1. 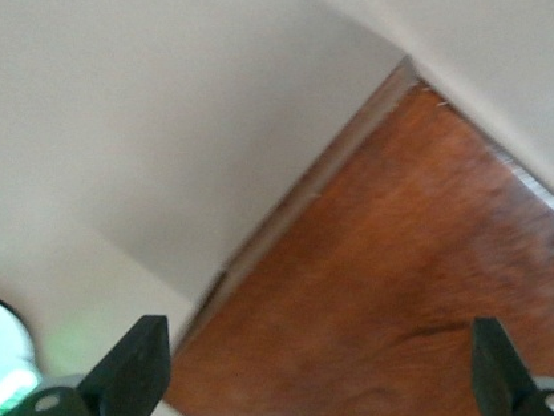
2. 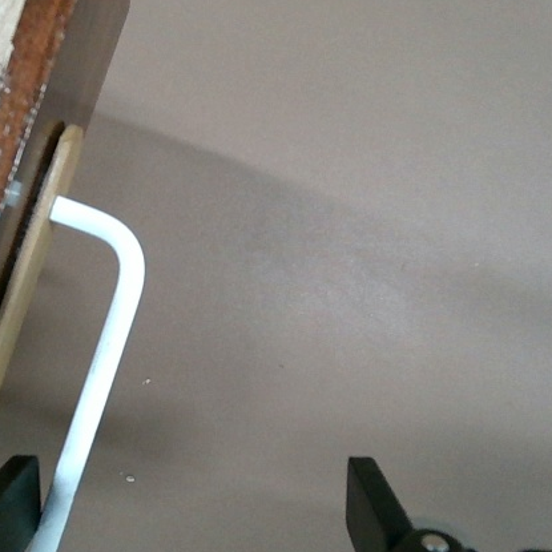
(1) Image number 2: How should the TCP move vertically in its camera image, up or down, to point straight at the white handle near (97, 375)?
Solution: up
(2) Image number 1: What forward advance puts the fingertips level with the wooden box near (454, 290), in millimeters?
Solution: 221 mm
